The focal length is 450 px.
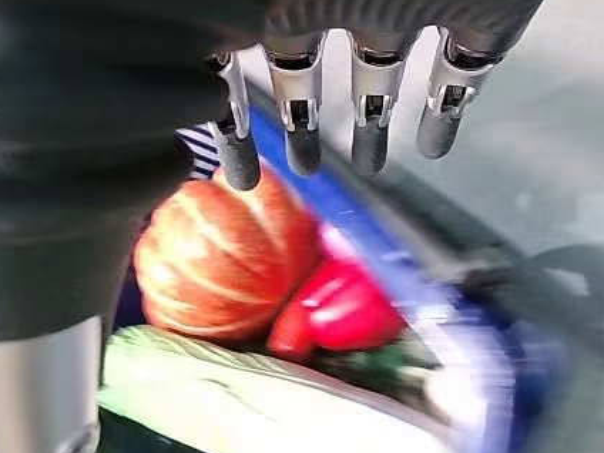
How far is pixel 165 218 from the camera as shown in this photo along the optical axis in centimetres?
41.0

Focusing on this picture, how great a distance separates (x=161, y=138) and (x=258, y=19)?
0.021m

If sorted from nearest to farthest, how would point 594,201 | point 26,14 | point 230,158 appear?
point 26,14
point 230,158
point 594,201

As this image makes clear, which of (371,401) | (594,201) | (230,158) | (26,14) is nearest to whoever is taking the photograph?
(26,14)

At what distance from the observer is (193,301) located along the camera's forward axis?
0.407 metres

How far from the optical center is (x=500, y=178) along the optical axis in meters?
0.544

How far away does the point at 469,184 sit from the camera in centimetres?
56.4

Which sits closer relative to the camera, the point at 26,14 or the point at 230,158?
the point at 26,14

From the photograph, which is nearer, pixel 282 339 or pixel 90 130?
pixel 90 130

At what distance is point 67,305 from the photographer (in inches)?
2.52

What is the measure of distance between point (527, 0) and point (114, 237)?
76 millimetres

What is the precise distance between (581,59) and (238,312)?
0.482 m

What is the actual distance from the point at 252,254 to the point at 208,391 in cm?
12.2

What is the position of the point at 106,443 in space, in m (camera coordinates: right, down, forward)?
(-0.166, 0.185, 0.378)

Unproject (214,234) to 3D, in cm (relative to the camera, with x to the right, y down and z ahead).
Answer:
(-7.6, 0.8, 39.9)

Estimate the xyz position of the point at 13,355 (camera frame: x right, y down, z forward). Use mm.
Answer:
(-38, 17, 62)

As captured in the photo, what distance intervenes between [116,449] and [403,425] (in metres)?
0.245

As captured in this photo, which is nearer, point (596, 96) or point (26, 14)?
point (26, 14)

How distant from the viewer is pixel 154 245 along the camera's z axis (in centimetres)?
41.0

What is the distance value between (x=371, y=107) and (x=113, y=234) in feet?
0.362

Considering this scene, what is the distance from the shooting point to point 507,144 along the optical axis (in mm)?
549

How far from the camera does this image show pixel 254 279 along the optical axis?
406 millimetres

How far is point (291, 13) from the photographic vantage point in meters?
0.077
